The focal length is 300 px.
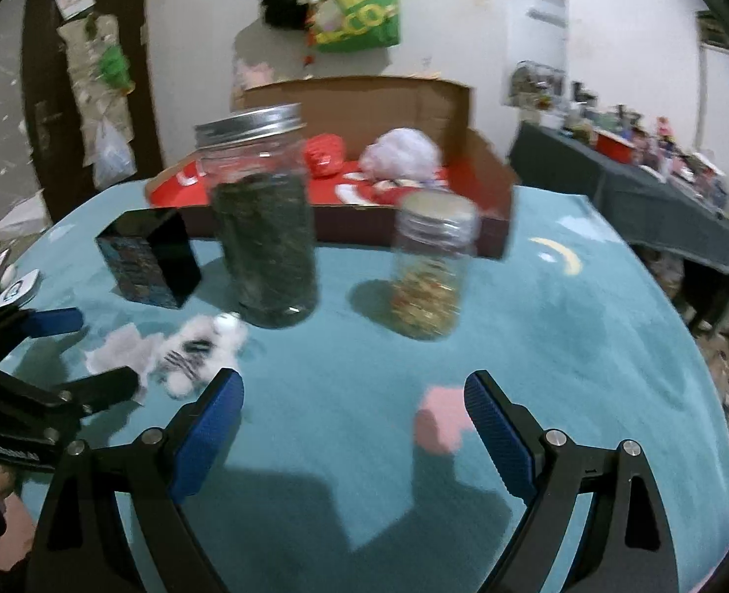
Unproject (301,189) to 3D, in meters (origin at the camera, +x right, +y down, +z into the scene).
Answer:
(-0.032, -0.055, 0.147)

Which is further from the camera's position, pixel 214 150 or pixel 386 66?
pixel 386 66

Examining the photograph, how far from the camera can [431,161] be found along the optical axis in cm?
34.2

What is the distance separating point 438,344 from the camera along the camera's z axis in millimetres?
174

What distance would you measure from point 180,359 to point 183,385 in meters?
0.017

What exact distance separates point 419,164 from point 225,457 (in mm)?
344

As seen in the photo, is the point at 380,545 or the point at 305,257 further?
the point at 305,257

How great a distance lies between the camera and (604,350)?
0.161 m

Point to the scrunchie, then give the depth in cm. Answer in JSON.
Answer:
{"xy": [202, 353], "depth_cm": 15.0}

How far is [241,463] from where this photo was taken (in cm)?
11.6

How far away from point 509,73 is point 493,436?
135.8 cm

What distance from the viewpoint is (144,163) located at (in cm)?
117.8

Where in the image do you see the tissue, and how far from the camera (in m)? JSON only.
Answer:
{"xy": [118, 348], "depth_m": 0.142}

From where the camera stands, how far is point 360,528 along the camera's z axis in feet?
0.317

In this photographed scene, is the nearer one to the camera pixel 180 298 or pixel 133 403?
pixel 133 403

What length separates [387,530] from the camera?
9.6cm

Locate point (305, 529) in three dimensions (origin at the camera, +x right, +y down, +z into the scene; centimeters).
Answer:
(-2.3, 9.5, 9.5)

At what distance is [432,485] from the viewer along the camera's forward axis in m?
0.111

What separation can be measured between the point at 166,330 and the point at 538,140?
46.12 inches
